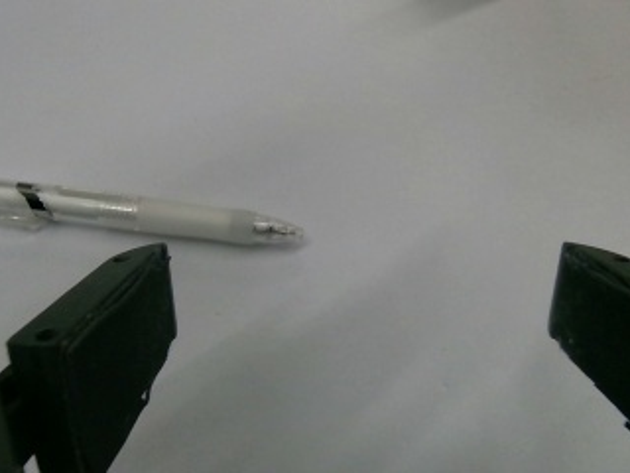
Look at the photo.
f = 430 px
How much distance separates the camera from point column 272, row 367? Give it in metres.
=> Approximately 0.126 metres.
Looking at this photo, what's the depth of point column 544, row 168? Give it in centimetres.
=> The camera is 16.9 centimetres from point column 544, row 168.
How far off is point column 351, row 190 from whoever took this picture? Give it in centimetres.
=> Approximately 16.0 centimetres.
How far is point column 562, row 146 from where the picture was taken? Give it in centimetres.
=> About 17.6 centimetres from the camera.
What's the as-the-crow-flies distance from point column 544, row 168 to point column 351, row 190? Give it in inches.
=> Around 3.1 inches, point to point.
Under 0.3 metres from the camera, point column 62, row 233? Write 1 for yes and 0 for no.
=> 1
